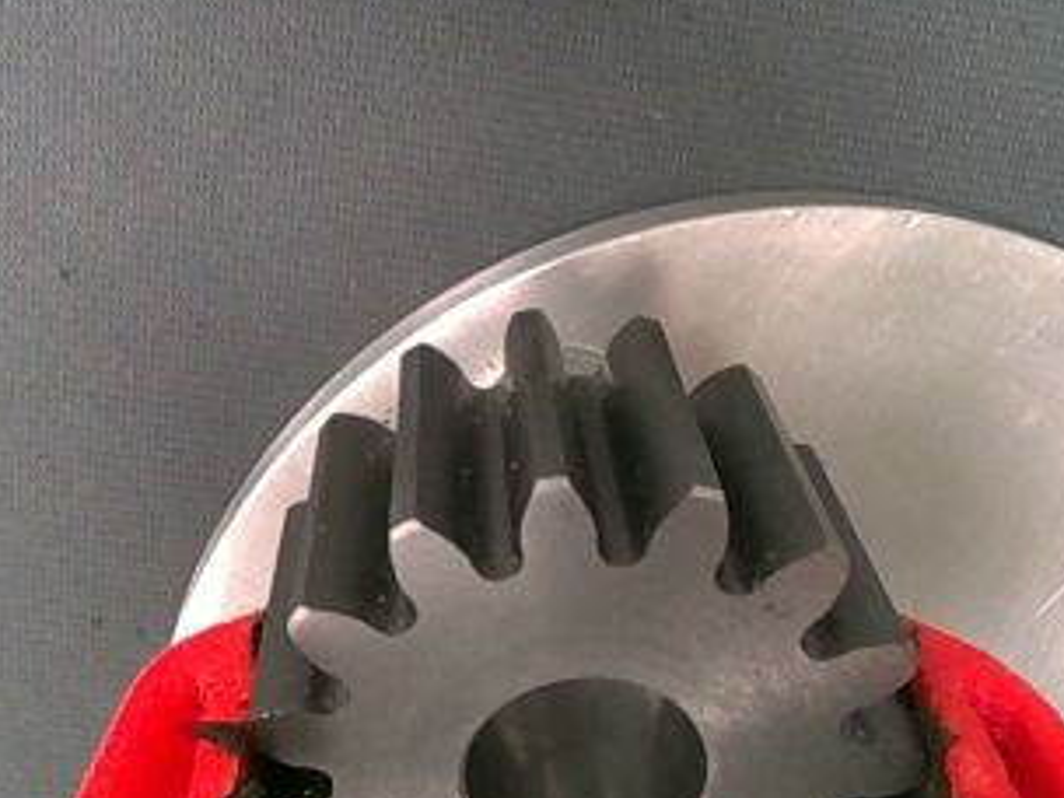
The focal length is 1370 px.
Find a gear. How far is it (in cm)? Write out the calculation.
Pixel: (593, 656)
Edge pixels: (260, 677), (906, 637)
Size in pixels = √((906 − 260)² + (677 − 637)²) = 647 px
True size ≈ 3.8 cm
Depth = focal length × true size ÷ size in pixels = 1370 × 3.8 ÷ 647 = 8.0 cm
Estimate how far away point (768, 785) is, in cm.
8.3
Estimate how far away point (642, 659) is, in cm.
8.0
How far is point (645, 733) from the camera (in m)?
0.088
